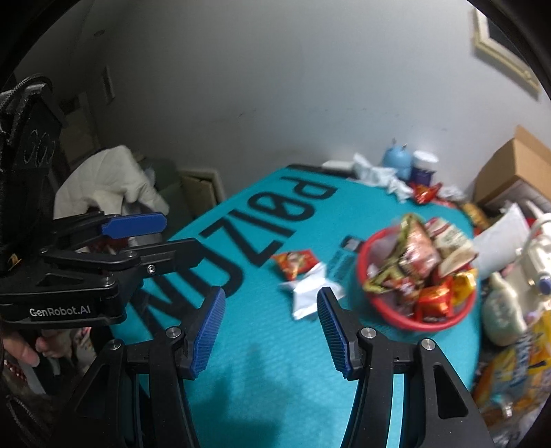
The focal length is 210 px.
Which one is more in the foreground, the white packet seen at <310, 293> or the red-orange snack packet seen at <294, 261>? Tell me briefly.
The white packet, I think.
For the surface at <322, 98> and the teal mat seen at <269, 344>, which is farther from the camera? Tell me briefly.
the surface at <322, 98>
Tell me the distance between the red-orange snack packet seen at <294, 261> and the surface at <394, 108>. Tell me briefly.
About 0.492 meters, straight-line.
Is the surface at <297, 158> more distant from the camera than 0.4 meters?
Yes.
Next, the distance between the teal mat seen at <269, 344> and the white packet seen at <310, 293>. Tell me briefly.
About 0.085 meters.
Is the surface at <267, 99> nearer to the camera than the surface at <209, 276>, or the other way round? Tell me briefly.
the surface at <209, 276>
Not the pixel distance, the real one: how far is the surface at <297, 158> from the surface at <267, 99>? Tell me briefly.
0.240 meters or so.
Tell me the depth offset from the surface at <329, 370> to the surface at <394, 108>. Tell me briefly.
0.223 meters farther.
